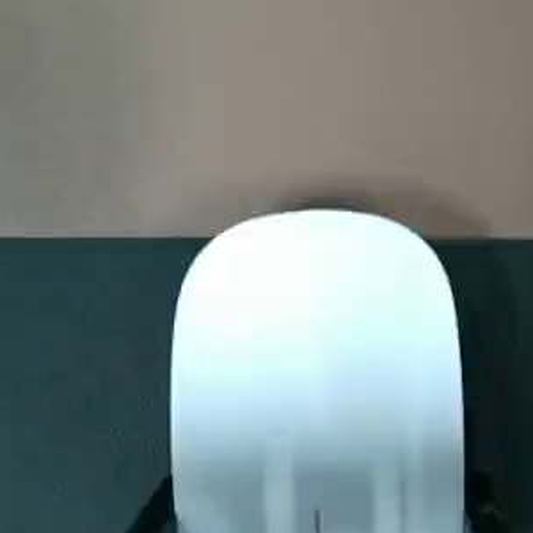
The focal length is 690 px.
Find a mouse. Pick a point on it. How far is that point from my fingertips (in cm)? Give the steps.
Where the fingertips would meet: pixel (330, 498), depth ≈ 15.6 cm
Mouse: pixel (317, 414), depth ≈ 13.4 cm
Forward = object depth - fingertip depth = 13.4 - 15.6 = -2.2 cm
Right of the fingertips ≈ -0.1 cm
Down from the fingertips ≈ -2.4 cm
Distance = √(forward² + right² + down²) = √((-2.2)² + (-0.1)² + (-2.4)²) = 3.3 cm
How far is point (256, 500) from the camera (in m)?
0.14
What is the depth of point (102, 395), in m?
0.17
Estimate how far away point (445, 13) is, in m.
0.15
